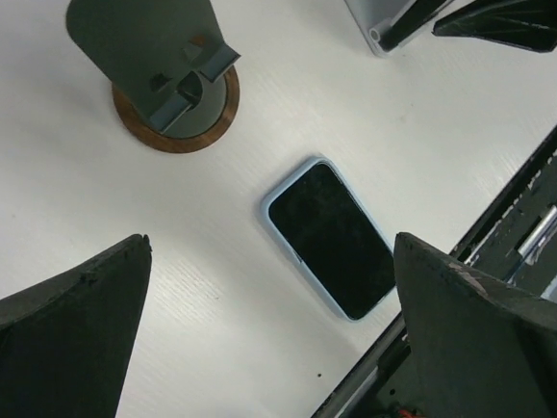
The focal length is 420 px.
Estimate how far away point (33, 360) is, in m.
0.075
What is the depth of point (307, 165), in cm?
34.9
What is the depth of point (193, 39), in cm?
23.2
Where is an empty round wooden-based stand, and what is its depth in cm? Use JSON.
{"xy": [161, 63], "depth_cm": 22.5}
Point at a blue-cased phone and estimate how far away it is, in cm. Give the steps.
Pixel: (331, 237)
Edges: (297, 266), (366, 214)
Apparent size = √((366 − 297)² + (266 − 214)²) = 86 px
Actual size ≈ 7.7 cm
Depth = focal length × actual size / apparent size = 420 × 7.7 / 86 = 37.6 cm
